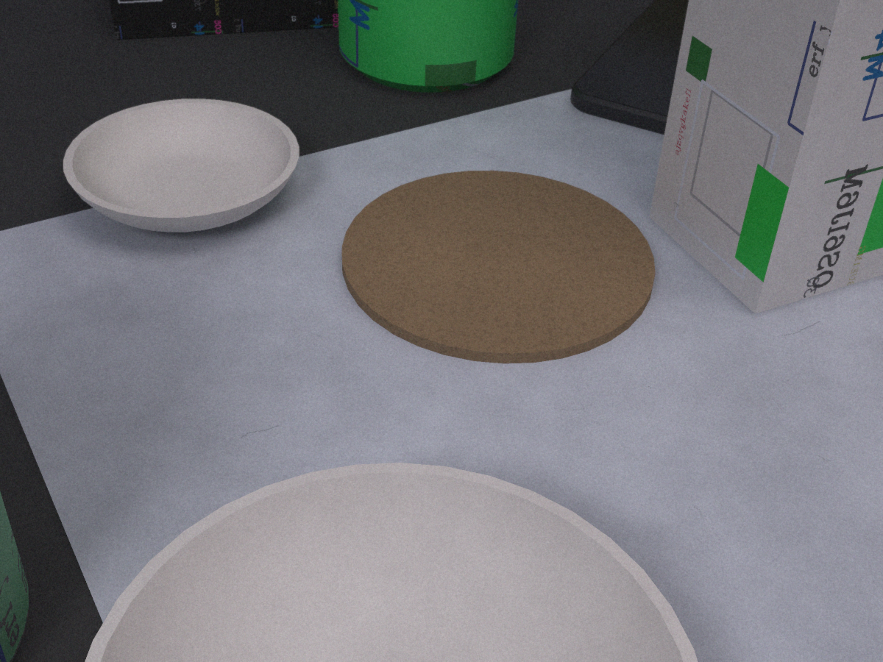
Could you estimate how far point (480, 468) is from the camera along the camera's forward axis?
0.306 metres

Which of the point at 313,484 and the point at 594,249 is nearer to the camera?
the point at 313,484

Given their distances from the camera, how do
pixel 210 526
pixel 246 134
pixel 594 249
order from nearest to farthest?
pixel 210 526, pixel 594 249, pixel 246 134

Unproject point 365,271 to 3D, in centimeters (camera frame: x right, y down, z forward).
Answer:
(-2.5, -1.9, 36.7)

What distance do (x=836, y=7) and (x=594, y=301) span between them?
0.111 meters

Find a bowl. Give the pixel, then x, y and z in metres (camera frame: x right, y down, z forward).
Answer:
(182,163), at (-0.094, -0.061, 0.414)

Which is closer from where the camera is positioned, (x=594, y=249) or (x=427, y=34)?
(x=594, y=249)

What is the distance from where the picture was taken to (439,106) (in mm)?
464

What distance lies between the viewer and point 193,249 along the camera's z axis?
0.379 metres

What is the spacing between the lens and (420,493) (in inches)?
10.33

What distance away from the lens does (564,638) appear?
0.250 metres

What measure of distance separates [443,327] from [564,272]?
0.050m

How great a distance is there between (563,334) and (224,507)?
133mm

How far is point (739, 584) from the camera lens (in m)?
0.279

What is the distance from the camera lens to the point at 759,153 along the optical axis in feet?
1.118

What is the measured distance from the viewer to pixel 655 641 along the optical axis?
233 mm

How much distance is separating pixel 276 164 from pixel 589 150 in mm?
122

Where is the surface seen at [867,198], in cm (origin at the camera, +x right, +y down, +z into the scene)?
(13.2, -4.1, 35.3)
